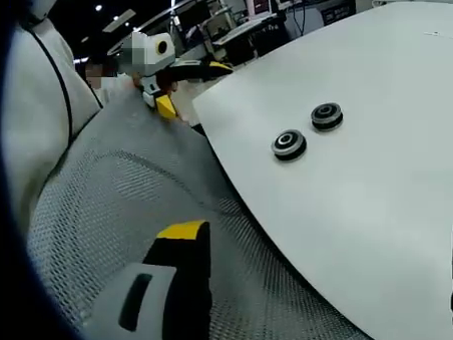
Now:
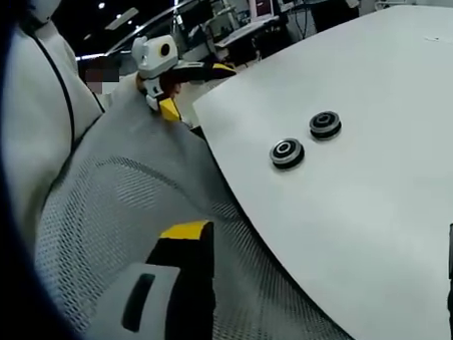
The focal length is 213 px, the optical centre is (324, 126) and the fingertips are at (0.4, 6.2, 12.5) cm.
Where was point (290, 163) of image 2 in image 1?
[291, 155]
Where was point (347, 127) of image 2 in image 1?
[348, 119]
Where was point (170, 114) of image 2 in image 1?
[167, 111]
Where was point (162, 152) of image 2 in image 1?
[161, 148]
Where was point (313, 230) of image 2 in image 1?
[317, 221]
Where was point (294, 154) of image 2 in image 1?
[295, 146]
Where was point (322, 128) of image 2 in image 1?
[323, 119]
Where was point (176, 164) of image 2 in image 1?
[176, 160]
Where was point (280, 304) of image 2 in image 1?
[284, 299]
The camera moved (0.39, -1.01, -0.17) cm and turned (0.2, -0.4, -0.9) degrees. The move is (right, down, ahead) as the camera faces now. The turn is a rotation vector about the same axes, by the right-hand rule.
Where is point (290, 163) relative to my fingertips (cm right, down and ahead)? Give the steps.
In image 1: (291, 155)
Lens distortion: small
With the camera's turn undone = (291, 155) rotated by (-0.2, 0.4, 0.9) degrees = (292, 155)
Shift in y = 155 - 163 = -8 px, too small to triangulate
Estimated depth ~ 25.1 cm
Right of the camera ~ -4.2 cm
Down from the camera ~ 4.5 cm
Offset = (right, down, depth) - fingertips = (-4.2, 4.5, 25.1) - (0.4, 6.2, 12.5) = (-4.6, -1.7, 12.6) cm
Between the fingers? no
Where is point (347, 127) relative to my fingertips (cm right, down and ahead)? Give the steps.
In image 1: (348, 119)
Lens distortion: small
With the camera's turn undone = (348, 119) rotated by (-0.2, 0.4, 0.9) degrees = (350, 120)
Shift in y = 120 - 127 = -7 px, too small to triangulate
Estimated depth ~ 29.3 cm
Right of the camera ~ 3.1 cm
Down from the camera ~ 0.3 cm
Offset = (right, down, depth) - fingertips = (3.1, 0.3, 29.3) - (0.4, 6.2, 12.5) = (2.7, -5.9, 16.8) cm
Between the fingers? no
